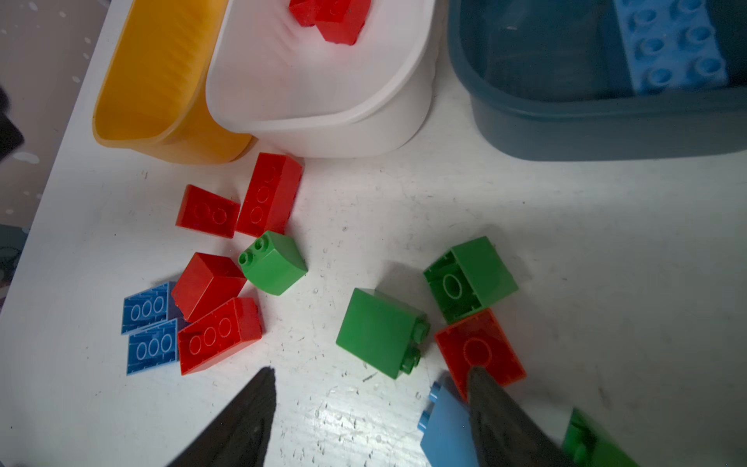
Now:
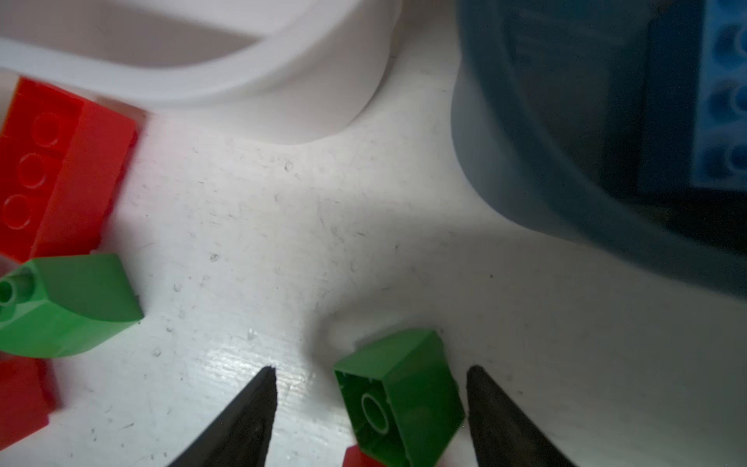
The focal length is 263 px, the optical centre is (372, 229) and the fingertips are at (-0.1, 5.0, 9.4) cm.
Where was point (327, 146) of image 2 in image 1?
[402, 152]
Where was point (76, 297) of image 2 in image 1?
[284, 251]
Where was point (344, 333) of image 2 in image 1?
[426, 258]
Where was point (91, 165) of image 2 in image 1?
[286, 188]
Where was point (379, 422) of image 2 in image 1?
[456, 291]
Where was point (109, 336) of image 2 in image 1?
[293, 282]
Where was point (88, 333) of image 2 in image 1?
[286, 275]
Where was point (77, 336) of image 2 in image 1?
[281, 277]
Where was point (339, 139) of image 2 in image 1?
[409, 146]
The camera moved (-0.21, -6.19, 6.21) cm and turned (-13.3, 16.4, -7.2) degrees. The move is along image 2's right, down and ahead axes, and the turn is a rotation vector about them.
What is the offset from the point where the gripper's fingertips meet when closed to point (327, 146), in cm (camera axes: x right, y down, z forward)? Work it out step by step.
In image 1: (402, 152)
Lens distortion: small
Without the rotation = (402, 152) rotated by (13.3, -16.4, 7.2) degrees = (340, 79)
Parallax in y = 79 − 146 = -67 px
Pixels from centre = 79 − 229 = -150 px
Depth = (focal length × move down − pixels from centre × move ahead) ÷ parallax = (263 × (-6.19) − (-150) × 6.21) ÷ (-67) = (-1627.97 − (-931.5)) ÷ (-67) = -696.47 ÷ (-67) = 10.4 cm
Right of the camera ≈ -1.8 cm
Down from the camera ≈ -3.1 cm
Offset = (right, down, depth) − fingertips = (-1.8, -3.1, 10.4) − (-0.1, 5.0, 9.4) = (-1.7, -8.1, 1.0) cm
Between the fingers? no
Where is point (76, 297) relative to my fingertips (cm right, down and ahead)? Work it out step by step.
In image 1: (284, 251)
Lens distortion: small
Without the rotation = (284, 251) rotated by (13.3, -16.4, 7.2) degrees = (188, 169)
Parallax in y = 169 − 297 = -128 px
Pixels from centre = 169 − 229 = -60 px
Depth = (focal length × move down − pixels from centre × move ahead) ÷ parallax = (263 × (-6.19) − (-60) × 6.21) ÷ (-128) = (-1627.97 − (-372.6)) ÷ (-128) = -1255.37 ÷ (-128) = 9.8 cm
Right of the camera ≈ -11.2 cm
Down from the camera ≈ 2.4 cm
Offset = (right, down, depth) − fingertips = (-11.2, 2.4, 9.8) − (-0.1, 5.0, 9.4) = (-11.1, -2.6, 0.4) cm
Between the fingers? no
